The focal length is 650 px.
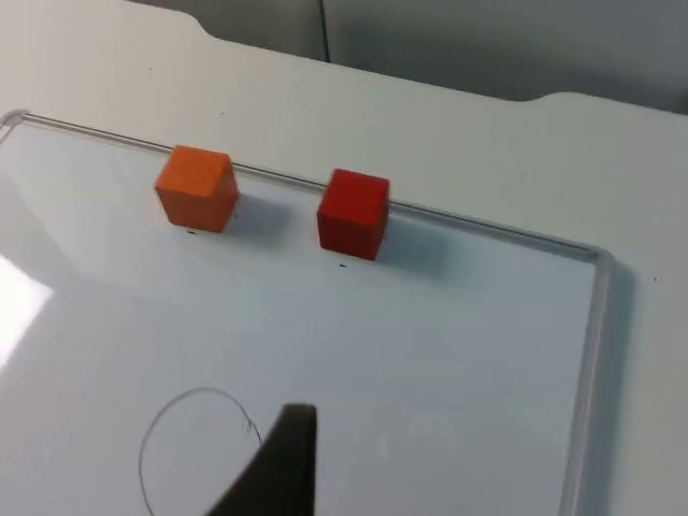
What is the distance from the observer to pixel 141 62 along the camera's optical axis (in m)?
0.71

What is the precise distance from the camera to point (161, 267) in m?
0.56

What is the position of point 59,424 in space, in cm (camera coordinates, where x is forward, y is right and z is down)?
(49.5, -21.2, 11.0)

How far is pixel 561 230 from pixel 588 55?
203mm

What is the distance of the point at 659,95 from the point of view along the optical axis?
662 mm

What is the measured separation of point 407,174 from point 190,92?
24.9 centimetres

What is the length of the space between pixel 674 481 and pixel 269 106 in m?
0.48

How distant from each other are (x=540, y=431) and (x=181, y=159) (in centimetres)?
35.8

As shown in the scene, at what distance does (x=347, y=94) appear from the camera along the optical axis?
2.199ft

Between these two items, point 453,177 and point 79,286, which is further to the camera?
point 453,177

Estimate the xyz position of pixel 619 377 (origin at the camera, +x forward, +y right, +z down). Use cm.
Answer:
(49.6, 20.7, 7.6)

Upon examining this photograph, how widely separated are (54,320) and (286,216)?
0.21 metres

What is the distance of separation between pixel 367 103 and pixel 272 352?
0.943ft

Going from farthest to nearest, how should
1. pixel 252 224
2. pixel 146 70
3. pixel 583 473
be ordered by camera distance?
1. pixel 146 70
2. pixel 252 224
3. pixel 583 473

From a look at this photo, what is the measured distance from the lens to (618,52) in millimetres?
637

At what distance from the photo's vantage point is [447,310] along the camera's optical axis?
1.731 ft

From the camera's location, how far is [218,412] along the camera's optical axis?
1.609 ft

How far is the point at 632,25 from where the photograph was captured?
608 mm

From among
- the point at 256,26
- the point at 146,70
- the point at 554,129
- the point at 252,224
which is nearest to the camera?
the point at 252,224

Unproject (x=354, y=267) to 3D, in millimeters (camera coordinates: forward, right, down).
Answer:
(552, 9, -8)

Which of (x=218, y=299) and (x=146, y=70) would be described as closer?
(x=218, y=299)

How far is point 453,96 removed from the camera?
26.05 inches

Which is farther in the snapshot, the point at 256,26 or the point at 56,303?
the point at 256,26
